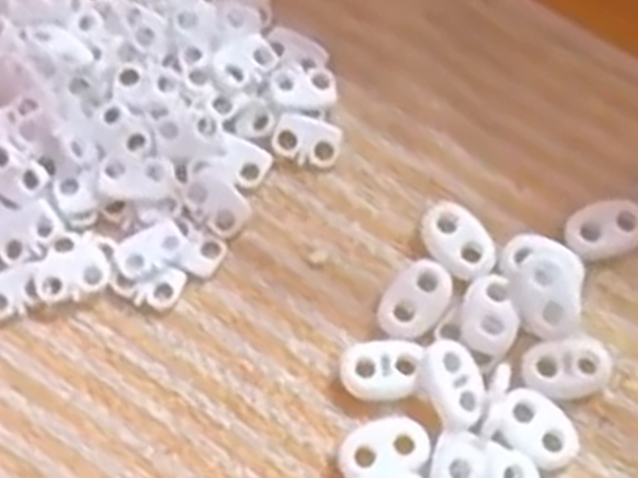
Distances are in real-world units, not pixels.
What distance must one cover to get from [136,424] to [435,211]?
93 millimetres

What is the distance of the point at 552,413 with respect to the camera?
308 millimetres

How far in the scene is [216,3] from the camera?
353 mm

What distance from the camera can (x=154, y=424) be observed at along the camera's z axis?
314mm

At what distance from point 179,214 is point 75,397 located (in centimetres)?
5.4

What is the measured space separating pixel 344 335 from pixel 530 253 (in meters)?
0.052

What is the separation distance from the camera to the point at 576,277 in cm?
31.6

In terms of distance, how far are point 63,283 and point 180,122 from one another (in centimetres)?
5.3

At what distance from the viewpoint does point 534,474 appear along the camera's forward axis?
0.985ft

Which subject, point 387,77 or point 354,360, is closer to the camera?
point 354,360

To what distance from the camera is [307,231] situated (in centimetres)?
33.3

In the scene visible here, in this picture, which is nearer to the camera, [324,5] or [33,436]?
[33,436]

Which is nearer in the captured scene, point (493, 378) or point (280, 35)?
point (493, 378)

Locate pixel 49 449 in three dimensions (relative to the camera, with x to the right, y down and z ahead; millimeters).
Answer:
(-66, 52, 311)

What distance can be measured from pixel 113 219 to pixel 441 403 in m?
0.098

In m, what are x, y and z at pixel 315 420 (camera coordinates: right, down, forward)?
(-0.001, 0.046, 0.313)

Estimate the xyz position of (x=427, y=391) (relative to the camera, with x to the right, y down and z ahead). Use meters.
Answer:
(0.027, 0.038, 0.307)

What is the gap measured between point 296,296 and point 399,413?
0.041m

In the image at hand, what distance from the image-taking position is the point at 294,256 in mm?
329

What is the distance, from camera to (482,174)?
337 mm

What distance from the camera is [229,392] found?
1.041 ft
